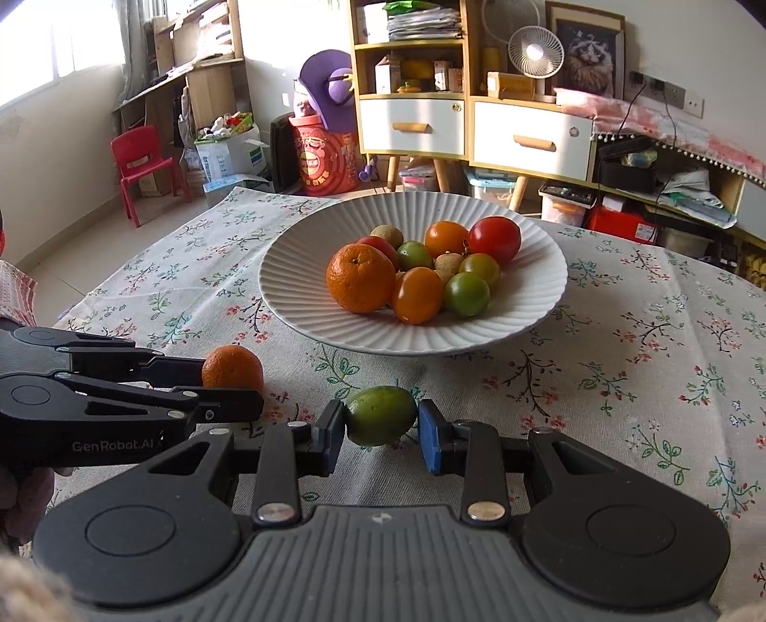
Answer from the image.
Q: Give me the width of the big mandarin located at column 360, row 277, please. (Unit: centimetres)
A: Roughly 4.1 cm.
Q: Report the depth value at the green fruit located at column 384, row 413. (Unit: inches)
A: Roughly 5.1 in.
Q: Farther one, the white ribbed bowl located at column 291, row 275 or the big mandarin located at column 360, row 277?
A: The white ribbed bowl is further away.
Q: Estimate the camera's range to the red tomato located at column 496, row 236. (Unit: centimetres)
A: About 22.2 cm from the camera.
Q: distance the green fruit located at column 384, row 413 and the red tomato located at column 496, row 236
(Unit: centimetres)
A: About 15.0 cm, straight-line.
